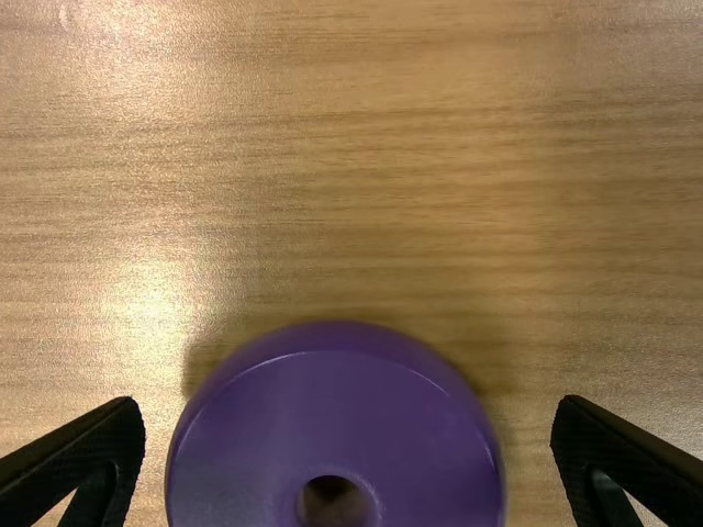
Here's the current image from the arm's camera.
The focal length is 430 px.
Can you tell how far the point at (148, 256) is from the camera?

Close to 10.8 centimeters.

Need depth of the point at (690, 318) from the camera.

Depth: 10.4 centimeters.

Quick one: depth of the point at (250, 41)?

About 10.2 centimeters.

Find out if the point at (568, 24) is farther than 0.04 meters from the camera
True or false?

true

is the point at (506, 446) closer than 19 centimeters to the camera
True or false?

true

